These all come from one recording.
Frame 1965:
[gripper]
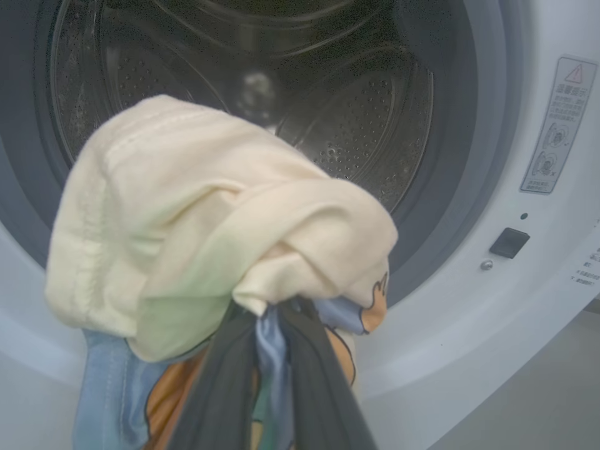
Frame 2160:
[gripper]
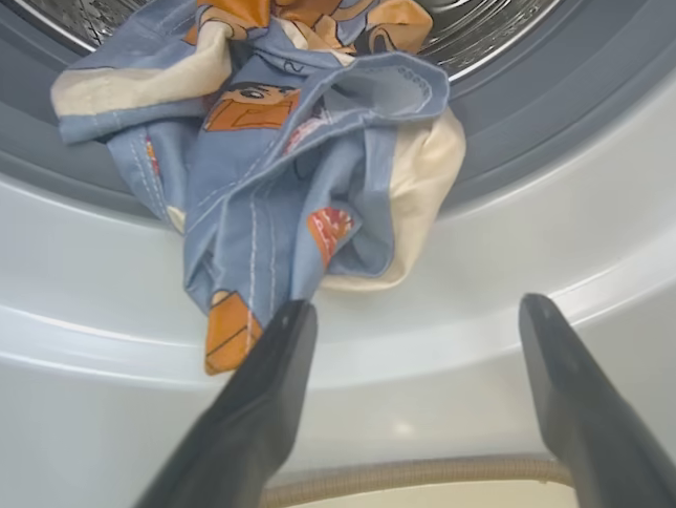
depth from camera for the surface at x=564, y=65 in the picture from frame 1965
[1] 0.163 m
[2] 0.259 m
[1]
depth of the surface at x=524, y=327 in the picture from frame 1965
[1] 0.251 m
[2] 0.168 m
[1]
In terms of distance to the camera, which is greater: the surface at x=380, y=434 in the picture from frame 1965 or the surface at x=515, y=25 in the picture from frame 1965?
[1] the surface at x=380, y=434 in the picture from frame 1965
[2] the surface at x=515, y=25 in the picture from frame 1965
[1]
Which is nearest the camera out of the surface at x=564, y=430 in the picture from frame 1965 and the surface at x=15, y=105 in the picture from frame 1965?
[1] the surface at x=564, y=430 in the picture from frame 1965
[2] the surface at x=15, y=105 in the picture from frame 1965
[2]
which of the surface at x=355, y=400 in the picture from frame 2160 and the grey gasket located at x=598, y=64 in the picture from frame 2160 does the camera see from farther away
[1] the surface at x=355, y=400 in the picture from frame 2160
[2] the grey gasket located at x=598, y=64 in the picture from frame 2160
[1]
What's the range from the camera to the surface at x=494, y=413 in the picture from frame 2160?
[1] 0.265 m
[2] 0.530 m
[1]
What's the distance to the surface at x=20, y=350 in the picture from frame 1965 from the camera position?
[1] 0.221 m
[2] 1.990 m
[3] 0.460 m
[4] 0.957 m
[1]
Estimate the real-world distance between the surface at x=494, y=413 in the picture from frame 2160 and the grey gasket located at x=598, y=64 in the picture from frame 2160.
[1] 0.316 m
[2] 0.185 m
[2]
